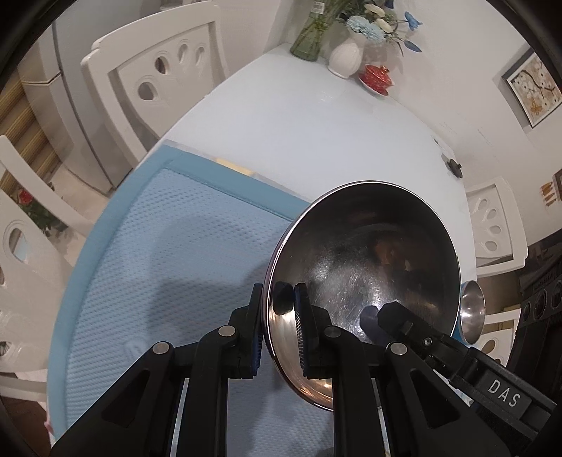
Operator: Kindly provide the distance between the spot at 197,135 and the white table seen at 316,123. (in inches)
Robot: 8.3 in
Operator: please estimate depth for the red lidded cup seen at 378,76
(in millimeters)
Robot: 439 mm
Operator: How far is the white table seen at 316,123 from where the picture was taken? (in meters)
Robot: 0.352 m
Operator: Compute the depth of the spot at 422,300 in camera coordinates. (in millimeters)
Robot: 134 mm
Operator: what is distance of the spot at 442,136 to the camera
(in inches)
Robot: 22.5 in
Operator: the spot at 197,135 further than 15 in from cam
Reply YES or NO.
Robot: NO
